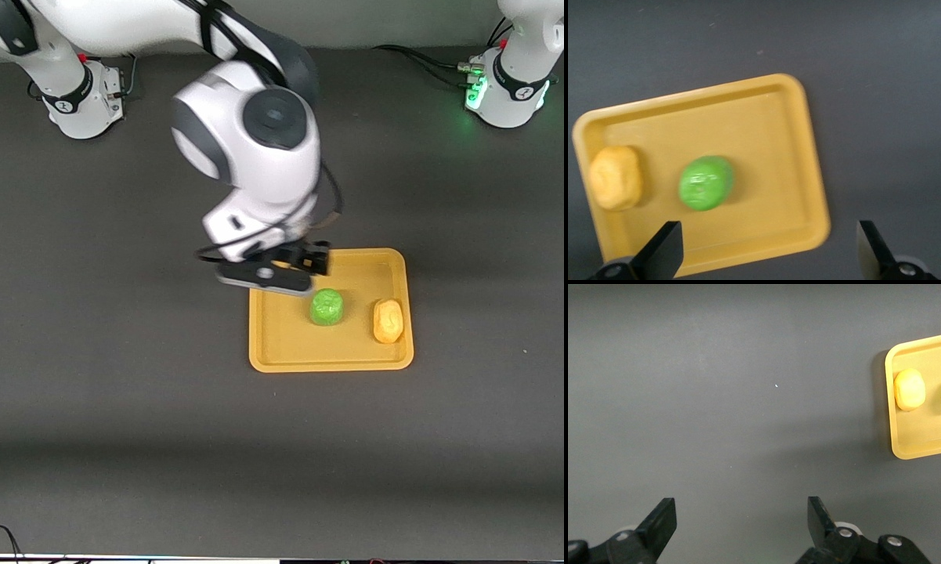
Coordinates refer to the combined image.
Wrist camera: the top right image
The width across the tray at (782, 134) works out to 33.6 cm.
Seen from the camera, the potato at (615, 177) lies at a depth of 38.9 cm.
Looking through the camera, the apple at (706, 183) is about 37.0 cm away.
